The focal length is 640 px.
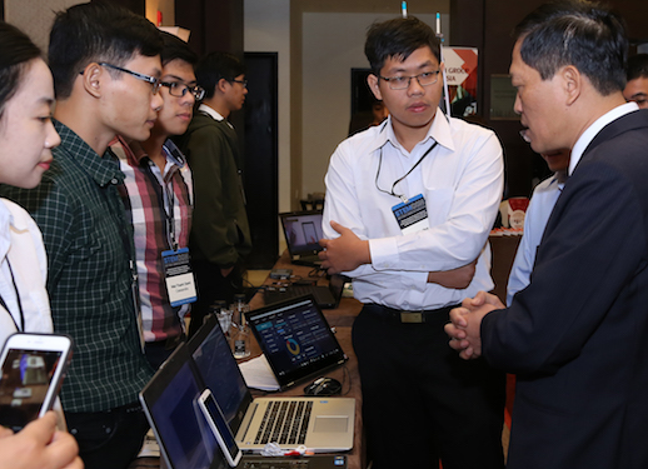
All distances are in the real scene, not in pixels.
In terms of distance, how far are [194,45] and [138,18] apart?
3.84 metres

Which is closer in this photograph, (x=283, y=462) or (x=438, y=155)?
(x=283, y=462)

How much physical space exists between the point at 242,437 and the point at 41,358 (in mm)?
918

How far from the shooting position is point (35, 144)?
3.85ft

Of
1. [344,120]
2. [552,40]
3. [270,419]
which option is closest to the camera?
[552,40]

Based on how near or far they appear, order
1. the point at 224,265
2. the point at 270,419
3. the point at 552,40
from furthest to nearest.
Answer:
the point at 224,265
the point at 270,419
the point at 552,40

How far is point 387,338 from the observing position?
7.21 ft

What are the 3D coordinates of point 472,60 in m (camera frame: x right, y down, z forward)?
(1.20, -1.41, 5.13)

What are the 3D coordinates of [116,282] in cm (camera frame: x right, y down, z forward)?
(-51, 12, 156)

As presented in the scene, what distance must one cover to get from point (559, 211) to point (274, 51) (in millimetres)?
7142

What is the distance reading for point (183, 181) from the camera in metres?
2.53

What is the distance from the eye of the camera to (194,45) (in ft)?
17.9

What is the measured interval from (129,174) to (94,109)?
0.44 metres

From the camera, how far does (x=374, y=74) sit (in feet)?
7.59

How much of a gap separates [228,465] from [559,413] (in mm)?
753

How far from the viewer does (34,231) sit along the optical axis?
1278mm

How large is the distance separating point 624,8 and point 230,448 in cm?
537

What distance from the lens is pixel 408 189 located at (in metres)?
2.27

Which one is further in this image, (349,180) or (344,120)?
(344,120)

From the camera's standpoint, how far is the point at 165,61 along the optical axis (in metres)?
2.50

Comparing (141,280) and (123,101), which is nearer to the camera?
(123,101)

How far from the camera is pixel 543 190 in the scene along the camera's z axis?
197 cm

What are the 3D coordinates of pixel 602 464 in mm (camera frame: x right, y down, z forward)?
(602, 497, 1389)
